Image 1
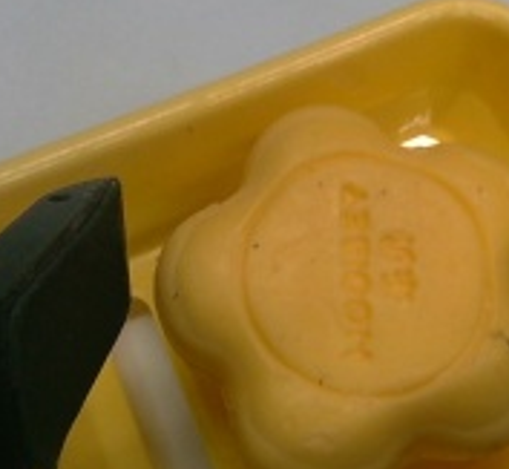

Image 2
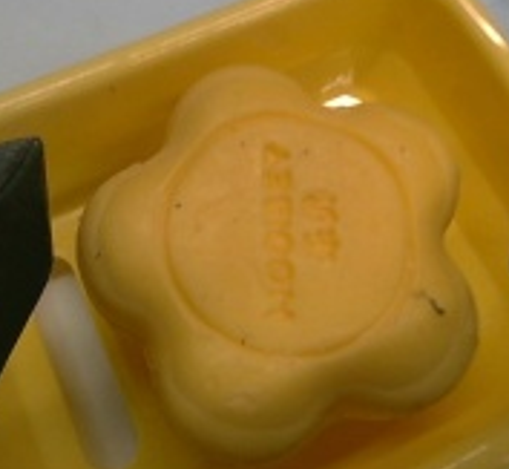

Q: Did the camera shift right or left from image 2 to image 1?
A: Left
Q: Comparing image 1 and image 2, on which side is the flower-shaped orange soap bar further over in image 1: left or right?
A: Right
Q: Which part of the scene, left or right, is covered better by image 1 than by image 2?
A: Left
